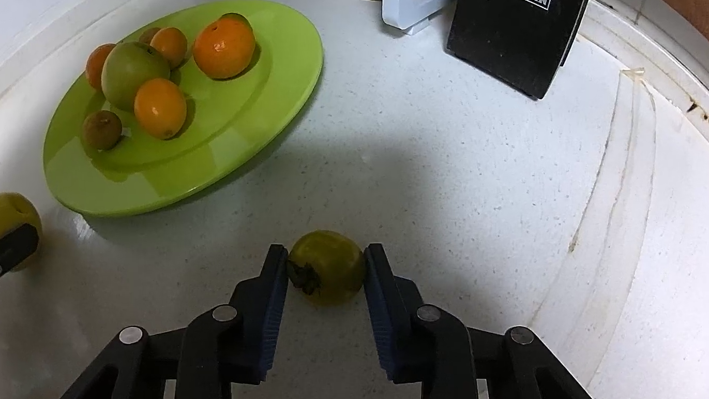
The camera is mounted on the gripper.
**If the arm drove the camera straight at either of the small green persimmon near [328, 267] or the green apple near [132, 69] at the same speed, which would leave less time to stop before impact?
(A) the small green persimmon
(B) the green apple**
A

**Would a line sliding down from the top of the photo reach the green apple near [132, 69] before the small green persimmon near [328, 267]?
(A) no
(B) yes**
B

**Hooking the green apple near [132, 69] and towing it leftward across the picture would take it which way, away from the centre or toward the centre?
(A) away from the centre
(B) toward the centre**
A

**Using screen coordinates where y increases downward, is the dy needed to move a cursor from the small green persimmon near [328, 267] to the green apple near [132, 69] negative or positive?
(A) negative
(B) positive**
A

**Measured horizontally, which side edge of the photo is a shorter distance from the green apple near [132, 69]: left or right?
(A) right
(B) left**
B

